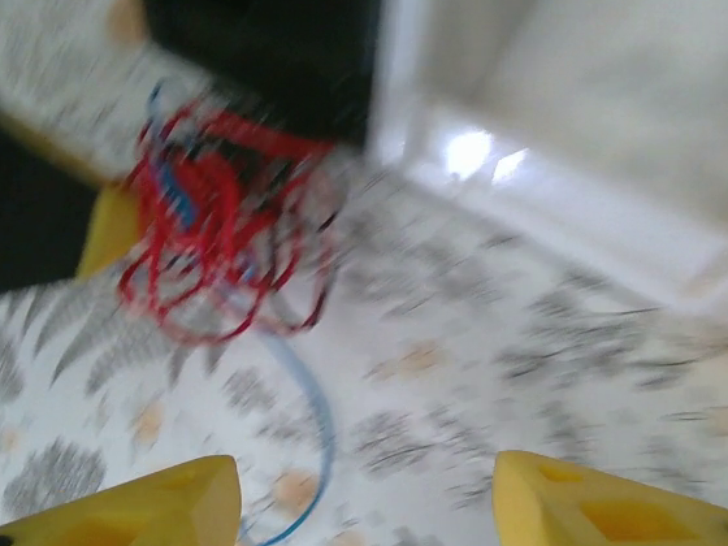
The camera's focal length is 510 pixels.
- What is the true 3D distance from point 55,39 to point 605,242? [mm]
- 305 millimeters.
- Tell me whether point 5,215 is closer to the camera than point 583,143. (Y/N)
- Y.
- From the camera, how far is point 624,220? [mm]
- 137 millimeters.
- Compute the depth of point 494,255 in camera coordinates. [mm]
- 186 millimeters.
- What's the camera depth reading for point 55,39? [mm]
- 284 millimeters.
